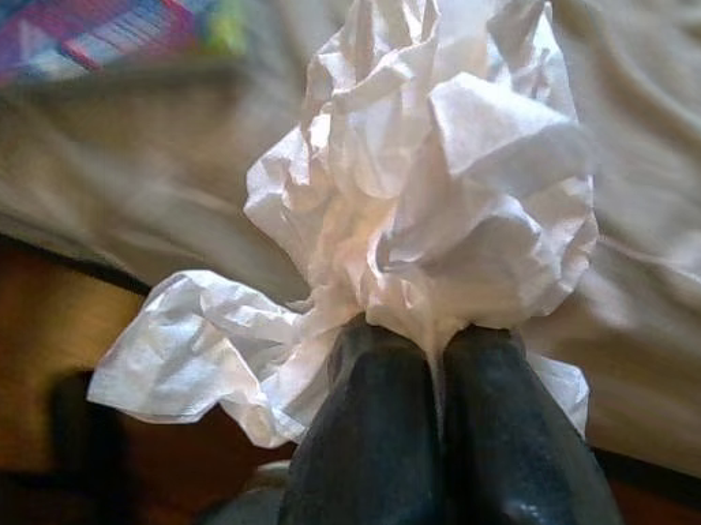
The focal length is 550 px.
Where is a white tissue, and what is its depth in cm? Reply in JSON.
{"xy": [427, 191], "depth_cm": 7.3}
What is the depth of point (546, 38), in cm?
9.3
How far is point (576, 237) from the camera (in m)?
0.086
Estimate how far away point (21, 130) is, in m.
0.231
